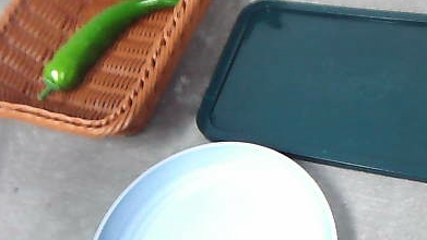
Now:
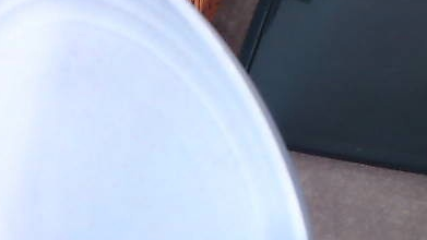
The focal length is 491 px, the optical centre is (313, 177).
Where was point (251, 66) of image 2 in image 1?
[227, 78]
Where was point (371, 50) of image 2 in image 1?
[338, 67]
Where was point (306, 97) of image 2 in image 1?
[277, 105]
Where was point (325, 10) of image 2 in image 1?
[297, 31]
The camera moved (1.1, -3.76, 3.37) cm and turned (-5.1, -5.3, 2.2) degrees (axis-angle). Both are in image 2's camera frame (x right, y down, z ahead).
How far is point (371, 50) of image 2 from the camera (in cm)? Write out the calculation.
Match in image 1: (338, 67)
Lens distortion: small
Corrected for the turn = (338, 67) rotated by (5.1, 5.3, -2.2) degrees = (380, 17)
Shift in y = 17 - 50 = -33 px
Pixels from centre = 17 - 177 = -160 px
Depth = (focal length · move down - pixels from centre · move ahead) / shift = (491 · (-3.76) - (-160) · 3.37) / (-33) = (-1846.16 - (-539.2)) / (-33) = -1306.96 / (-33) = 39.6 cm
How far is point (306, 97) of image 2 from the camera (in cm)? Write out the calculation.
Match in image 1: (277, 105)
Lens distortion: small
Corrected for the turn = (277, 105) rotated by (5.1, 5.3, -2.2) degrees = (319, 60)
Shift in y = 60 - 97 = -37 px
Pixels from centre = 60 - 177 = -117 px
Depth = (focal length · move down - pixels from centre · move ahead) / shift = (491 · (-3.76) - (-117) · 3.37) / (-37) = (-1846.16 - (-394.29)) / (-37) = -1451.87 / (-37) = 39.2 cm
